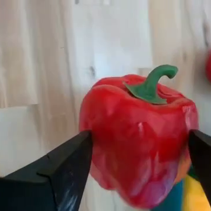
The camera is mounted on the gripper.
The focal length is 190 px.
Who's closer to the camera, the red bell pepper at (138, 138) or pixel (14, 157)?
the red bell pepper at (138, 138)
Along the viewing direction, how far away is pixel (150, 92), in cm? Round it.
~11 cm
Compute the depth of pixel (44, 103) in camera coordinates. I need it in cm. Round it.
~20 cm
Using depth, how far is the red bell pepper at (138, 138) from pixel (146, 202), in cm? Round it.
~4 cm
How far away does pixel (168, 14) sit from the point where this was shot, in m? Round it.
~0.22 m
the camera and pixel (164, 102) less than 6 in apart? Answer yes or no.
yes
